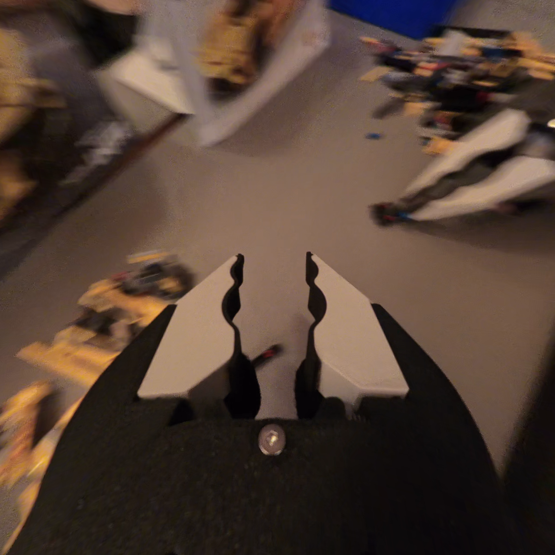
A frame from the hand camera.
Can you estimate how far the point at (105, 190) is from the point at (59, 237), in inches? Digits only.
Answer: 2.9
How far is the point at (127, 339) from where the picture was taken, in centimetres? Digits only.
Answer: 21.3
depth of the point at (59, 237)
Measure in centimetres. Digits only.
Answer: 26.4
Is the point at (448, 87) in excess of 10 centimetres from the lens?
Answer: yes
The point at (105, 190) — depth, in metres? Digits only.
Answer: 0.285
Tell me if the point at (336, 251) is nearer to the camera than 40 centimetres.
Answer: yes
